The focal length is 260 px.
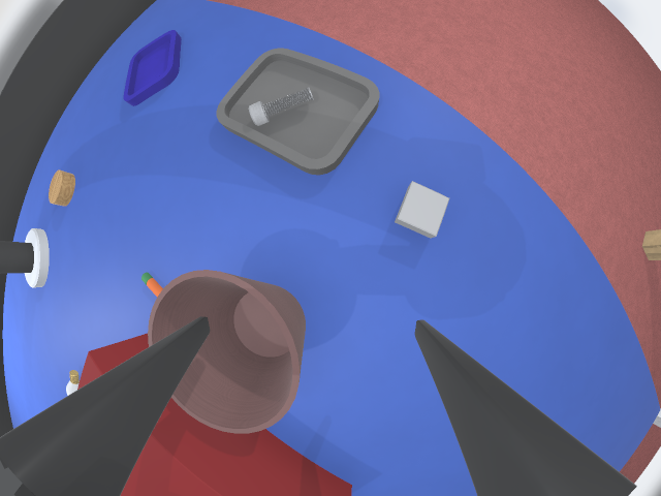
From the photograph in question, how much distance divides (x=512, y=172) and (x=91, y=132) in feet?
1.569

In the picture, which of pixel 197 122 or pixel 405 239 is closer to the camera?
pixel 405 239

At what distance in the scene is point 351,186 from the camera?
0.185 meters

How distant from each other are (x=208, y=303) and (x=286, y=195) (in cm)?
9.4

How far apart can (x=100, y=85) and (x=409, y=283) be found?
48.1 centimetres

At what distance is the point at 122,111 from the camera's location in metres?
0.216

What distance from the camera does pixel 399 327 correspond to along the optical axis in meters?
0.176

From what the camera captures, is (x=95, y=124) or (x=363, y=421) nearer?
(x=363, y=421)

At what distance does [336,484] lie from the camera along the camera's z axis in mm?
162

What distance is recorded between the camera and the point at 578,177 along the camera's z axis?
0.871m

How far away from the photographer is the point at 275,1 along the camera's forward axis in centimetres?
107.9

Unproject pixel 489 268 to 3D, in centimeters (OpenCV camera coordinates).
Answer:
(11.9, 1.5, 17.2)

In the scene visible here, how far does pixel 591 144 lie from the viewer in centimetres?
86.4

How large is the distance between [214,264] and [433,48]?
1.412 metres

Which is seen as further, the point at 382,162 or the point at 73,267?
the point at 73,267

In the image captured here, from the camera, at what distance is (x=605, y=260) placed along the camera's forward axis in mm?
832

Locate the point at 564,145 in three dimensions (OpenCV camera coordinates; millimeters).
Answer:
(1191, -523, 886)
